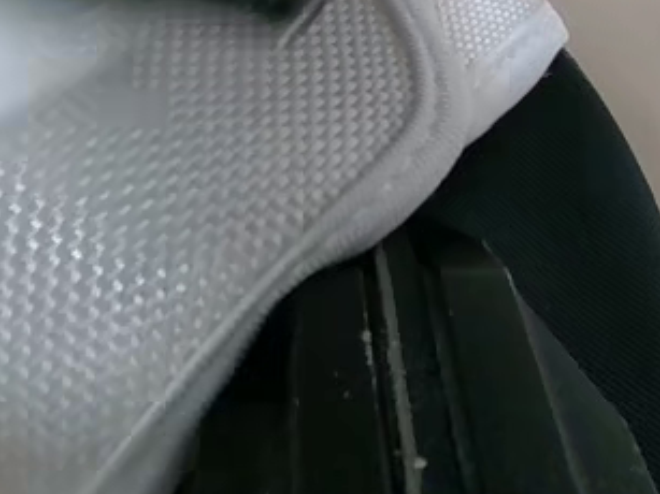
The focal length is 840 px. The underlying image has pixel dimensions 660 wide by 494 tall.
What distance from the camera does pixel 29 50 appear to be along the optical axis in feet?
0.235

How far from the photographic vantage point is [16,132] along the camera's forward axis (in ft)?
0.241

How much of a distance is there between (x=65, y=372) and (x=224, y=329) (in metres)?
0.014

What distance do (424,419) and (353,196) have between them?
0.021 m

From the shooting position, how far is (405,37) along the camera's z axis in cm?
8.1

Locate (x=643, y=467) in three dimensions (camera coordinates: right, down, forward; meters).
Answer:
(0.023, 0.016, 0.064)

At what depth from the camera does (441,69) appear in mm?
82

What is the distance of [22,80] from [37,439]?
0.030 m

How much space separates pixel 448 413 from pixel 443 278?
1.4cm

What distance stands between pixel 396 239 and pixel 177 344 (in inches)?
0.87

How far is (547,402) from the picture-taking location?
0.207ft

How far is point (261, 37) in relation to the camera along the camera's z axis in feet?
0.265

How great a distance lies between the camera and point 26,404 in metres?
0.069

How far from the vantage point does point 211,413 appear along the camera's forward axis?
0.065 meters

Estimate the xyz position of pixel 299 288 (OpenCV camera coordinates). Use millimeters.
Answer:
(-3, 3, 70)

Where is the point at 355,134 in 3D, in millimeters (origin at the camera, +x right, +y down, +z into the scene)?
(2, -10, 75)

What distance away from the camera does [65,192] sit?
73 millimetres
